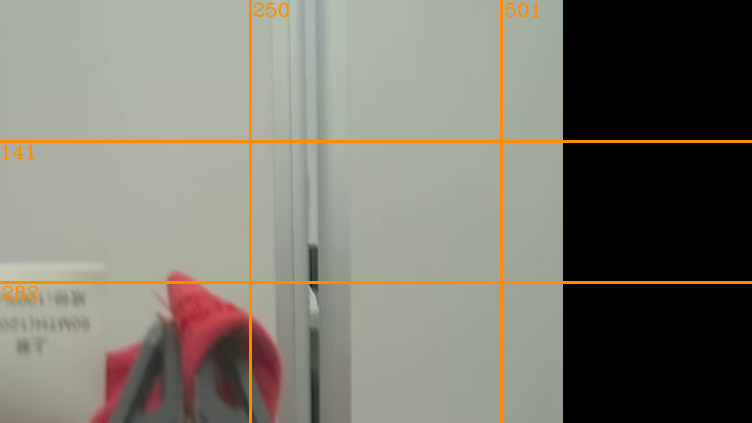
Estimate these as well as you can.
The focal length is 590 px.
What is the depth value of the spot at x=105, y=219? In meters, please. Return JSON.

{"value_m": 0.702}

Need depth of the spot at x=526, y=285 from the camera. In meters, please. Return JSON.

{"value_m": 0.618}

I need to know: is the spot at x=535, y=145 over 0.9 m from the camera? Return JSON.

{"value": false}

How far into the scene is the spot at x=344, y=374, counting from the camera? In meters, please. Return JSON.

{"value_m": 0.635}

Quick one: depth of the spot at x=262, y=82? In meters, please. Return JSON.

{"value_m": 0.705}

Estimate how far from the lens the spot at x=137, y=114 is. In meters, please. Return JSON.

{"value_m": 0.723}

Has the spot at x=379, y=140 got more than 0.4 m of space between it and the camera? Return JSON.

{"value": true}

